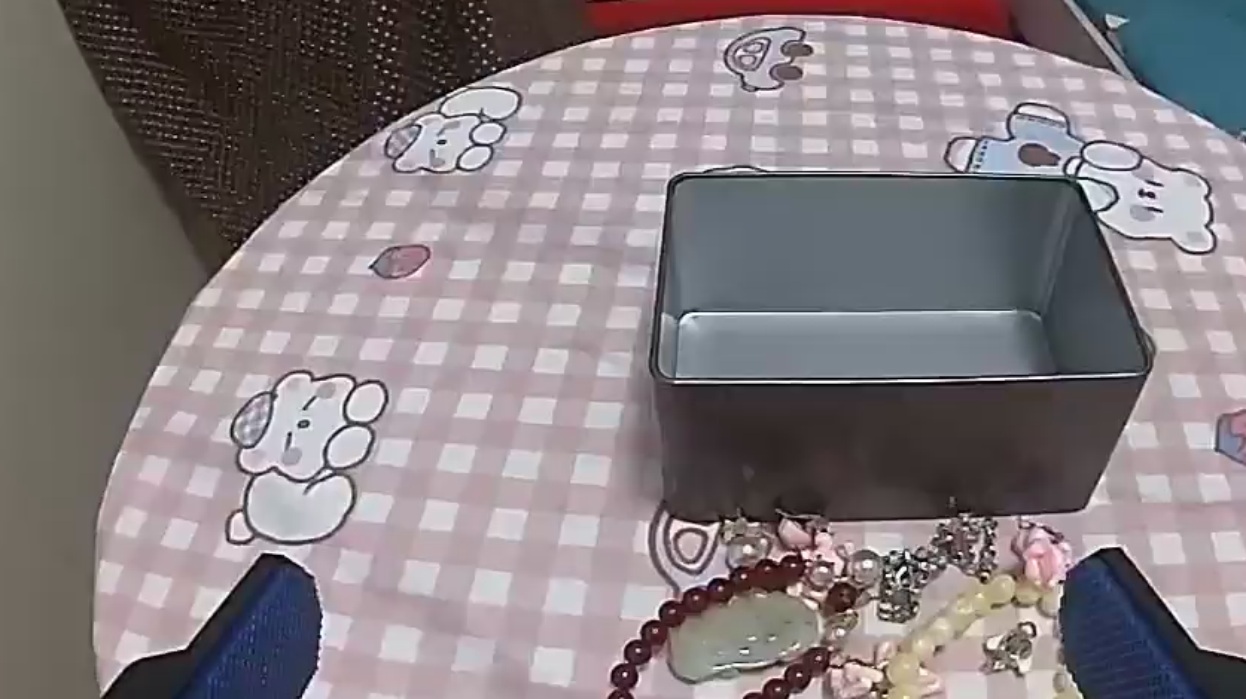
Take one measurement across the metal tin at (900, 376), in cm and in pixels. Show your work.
Actual size ~ 11.7 cm
Edge pixels: (900, 174), (900, 518)
Apparent size = 518 - 174 = 344 px
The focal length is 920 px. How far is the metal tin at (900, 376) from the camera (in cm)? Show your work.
Distance = focal length * actual size / apparent size = 920 * 11.7 / 344 = 31.3 cm
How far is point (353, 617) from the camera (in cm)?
26.7
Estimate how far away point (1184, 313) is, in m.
0.349
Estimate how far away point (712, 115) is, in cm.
46.1
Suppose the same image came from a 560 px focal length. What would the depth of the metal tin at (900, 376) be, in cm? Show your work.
Distance = focal length * actual size / apparent size = 560 * 11.7 / 344 = 19.0 cm
